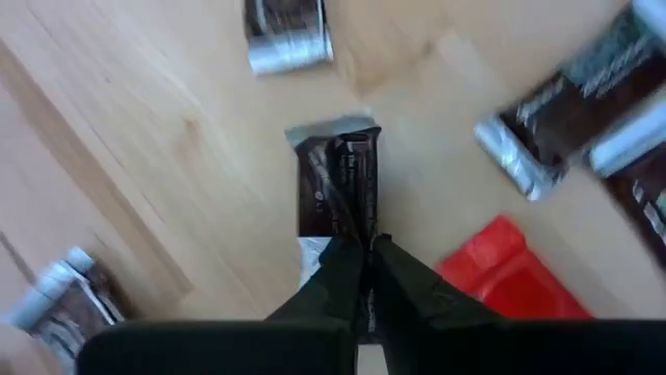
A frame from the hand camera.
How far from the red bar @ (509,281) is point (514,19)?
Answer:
9 cm
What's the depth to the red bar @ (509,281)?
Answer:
11 cm
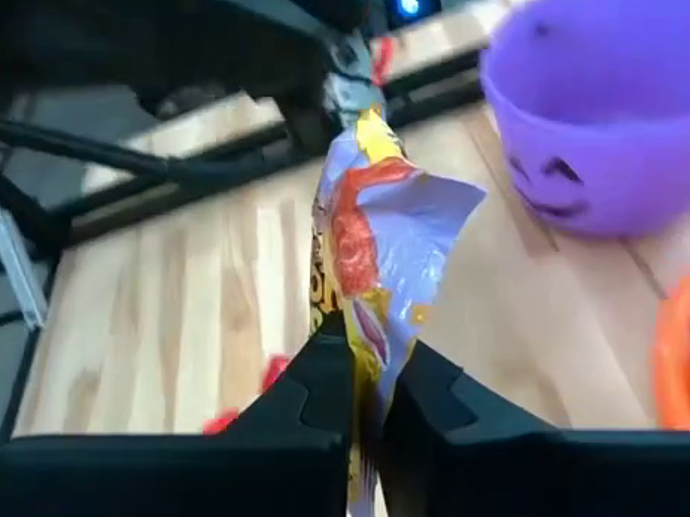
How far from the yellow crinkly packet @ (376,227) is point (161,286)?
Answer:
48 cm
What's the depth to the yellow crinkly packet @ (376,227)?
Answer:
9 cm
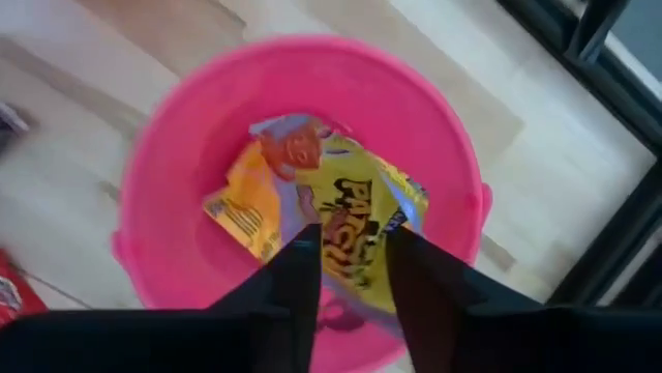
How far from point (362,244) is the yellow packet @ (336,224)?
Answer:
1 cm
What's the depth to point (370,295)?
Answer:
11 cm
